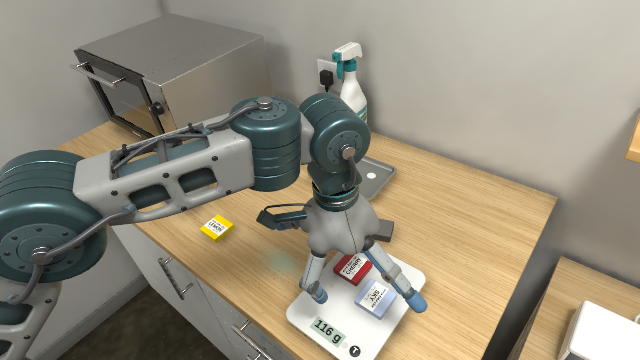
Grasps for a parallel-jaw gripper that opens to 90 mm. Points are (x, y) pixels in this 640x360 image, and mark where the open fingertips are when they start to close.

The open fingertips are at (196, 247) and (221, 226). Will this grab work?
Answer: No

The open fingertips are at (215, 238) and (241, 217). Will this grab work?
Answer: No

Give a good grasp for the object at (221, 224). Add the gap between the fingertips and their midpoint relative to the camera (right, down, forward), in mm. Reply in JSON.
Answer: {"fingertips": [[203, 240], [233, 221]], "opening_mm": 77, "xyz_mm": [-225, 113, 837]}

